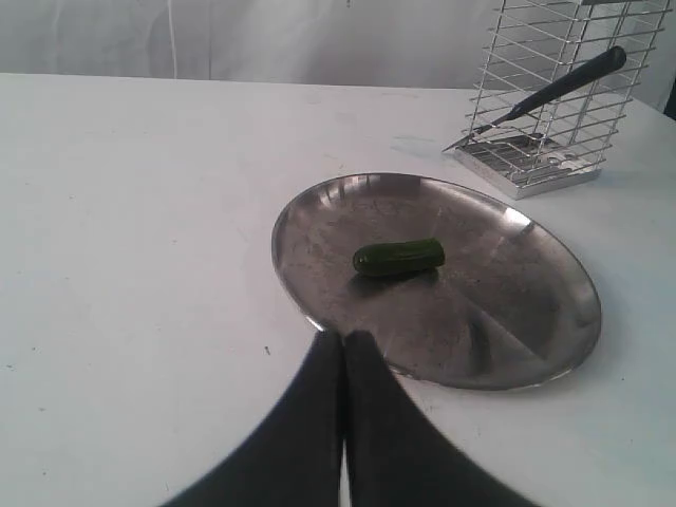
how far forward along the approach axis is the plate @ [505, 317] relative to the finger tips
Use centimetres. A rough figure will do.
24 cm
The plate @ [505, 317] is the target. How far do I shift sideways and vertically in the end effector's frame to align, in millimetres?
124 mm right, 126 mm down
